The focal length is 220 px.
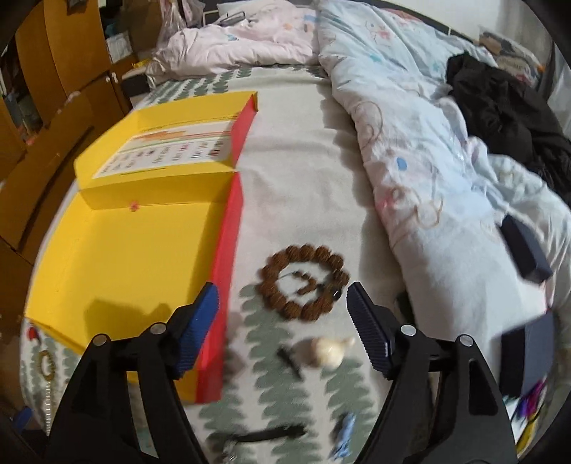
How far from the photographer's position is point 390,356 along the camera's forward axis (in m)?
0.062

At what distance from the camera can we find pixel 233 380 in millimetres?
172

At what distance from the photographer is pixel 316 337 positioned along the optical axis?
202mm

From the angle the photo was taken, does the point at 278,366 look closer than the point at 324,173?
Yes

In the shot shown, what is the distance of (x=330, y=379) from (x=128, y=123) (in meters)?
0.616

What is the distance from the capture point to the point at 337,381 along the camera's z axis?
6.90 inches

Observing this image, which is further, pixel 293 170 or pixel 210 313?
pixel 293 170

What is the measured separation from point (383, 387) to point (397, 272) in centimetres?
14.0

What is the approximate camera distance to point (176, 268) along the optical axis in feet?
0.784

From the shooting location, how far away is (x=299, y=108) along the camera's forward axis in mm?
452

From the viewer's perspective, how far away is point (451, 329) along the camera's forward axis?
0.137 m

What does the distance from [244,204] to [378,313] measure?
0.806 ft

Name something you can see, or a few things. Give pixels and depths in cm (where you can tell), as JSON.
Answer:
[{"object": "duvet", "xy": [428, 143], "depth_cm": 26.7}, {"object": "cream ornament", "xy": [324, 352], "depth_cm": 16.7}, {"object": "brown bead bracelet", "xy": [302, 251]}]

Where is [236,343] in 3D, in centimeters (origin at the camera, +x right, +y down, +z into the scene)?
(-4.5, 11.3, 19.5)

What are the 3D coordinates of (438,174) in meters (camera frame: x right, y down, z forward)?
(0.213, -0.075, 0.241)

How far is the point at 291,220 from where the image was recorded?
11.11 inches

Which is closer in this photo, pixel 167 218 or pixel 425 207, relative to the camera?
pixel 425 207

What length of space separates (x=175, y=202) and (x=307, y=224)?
0.641 feet
